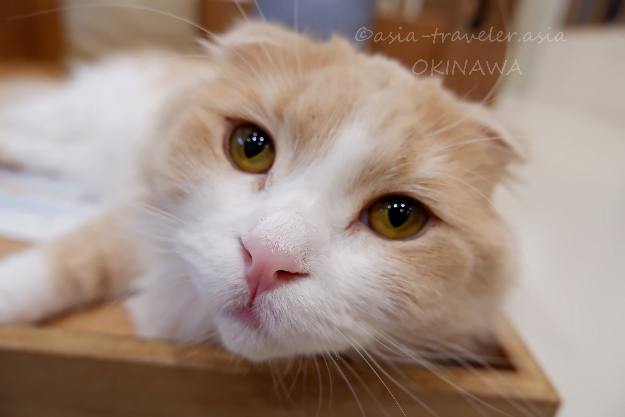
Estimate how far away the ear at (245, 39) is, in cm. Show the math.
Edges: (200, 43), (296, 31)
Actual span ≈ 4.2 cm
Span in pixels = sqrt((296 - 200)^2 + (43 - 31)^2) = 97 px
Focal length ≈ 400 px
Distance from the camera = focal length * actual span / span in pixels = 400 * 4.2 / 97 = 17.3 cm
